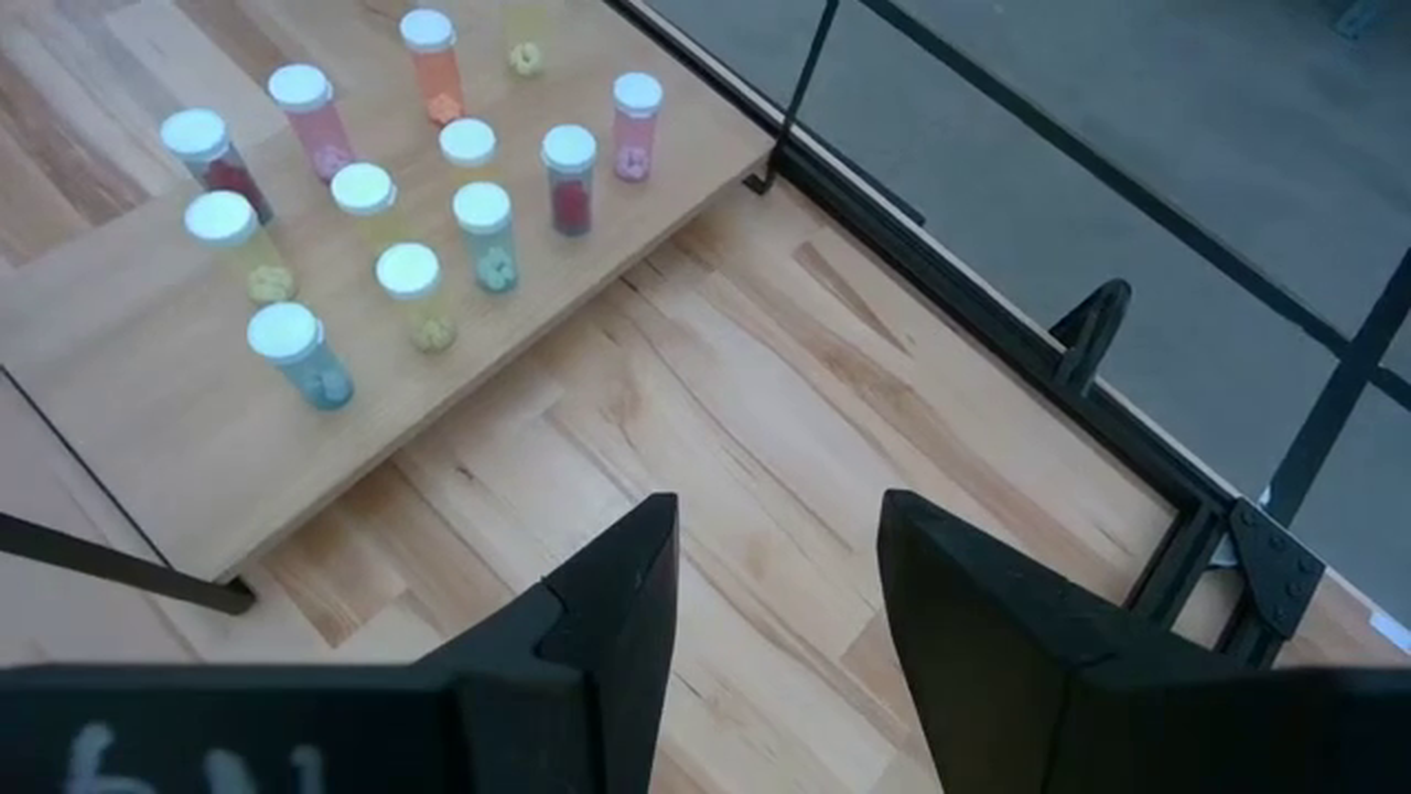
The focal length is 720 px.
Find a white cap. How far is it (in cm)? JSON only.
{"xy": [300, 89], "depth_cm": 35.3}
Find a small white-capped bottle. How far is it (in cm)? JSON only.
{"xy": [408, 267], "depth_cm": 31.9}
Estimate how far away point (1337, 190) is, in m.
1.894
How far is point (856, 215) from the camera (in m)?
0.502
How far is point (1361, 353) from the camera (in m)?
1.649
